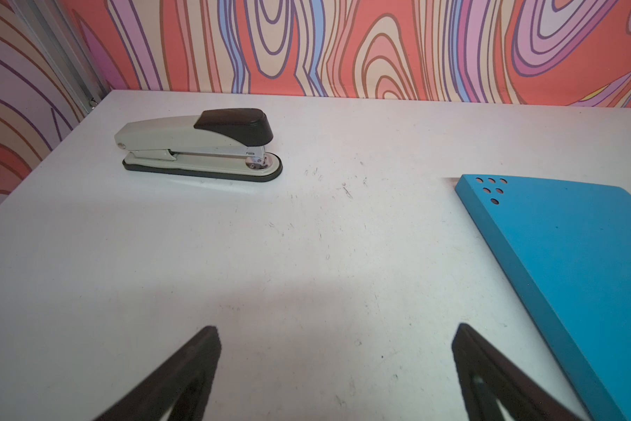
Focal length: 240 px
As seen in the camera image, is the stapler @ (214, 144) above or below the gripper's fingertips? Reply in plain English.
The stapler @ (214, 144) appears above the gripper's fingertips in the camera image.
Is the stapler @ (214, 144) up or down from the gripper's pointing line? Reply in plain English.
In the gripper's own frame, pointing straight at the stapler @ (214, 144) requires the gripper to move up.
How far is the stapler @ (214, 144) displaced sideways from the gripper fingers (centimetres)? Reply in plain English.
The left/right gap between the gripper fingers and the stapler @ (214, 144) measures 10.9 cm left.
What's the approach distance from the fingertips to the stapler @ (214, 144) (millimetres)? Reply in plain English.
The along-axis distance from the fingertips to the stapler @ (214, 144) works out to 166 mm.
